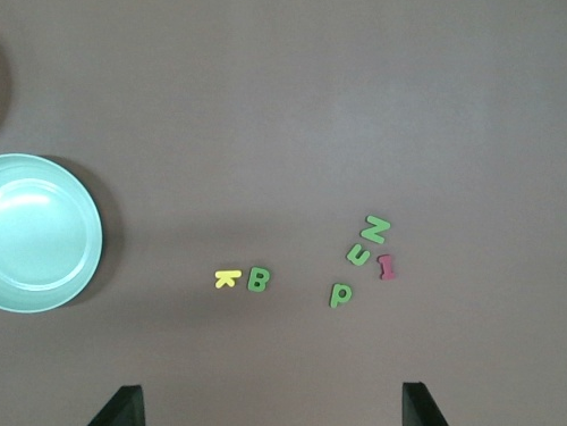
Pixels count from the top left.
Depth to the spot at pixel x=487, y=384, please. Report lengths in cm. 58.3 cm
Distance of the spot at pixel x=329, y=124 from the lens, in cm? 55.7 cm
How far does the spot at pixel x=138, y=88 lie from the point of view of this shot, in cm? 55.9 cm
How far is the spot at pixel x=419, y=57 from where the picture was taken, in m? 0.547 m
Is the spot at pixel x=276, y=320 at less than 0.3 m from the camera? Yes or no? no
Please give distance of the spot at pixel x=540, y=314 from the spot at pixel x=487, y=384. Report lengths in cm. 12.1 cm
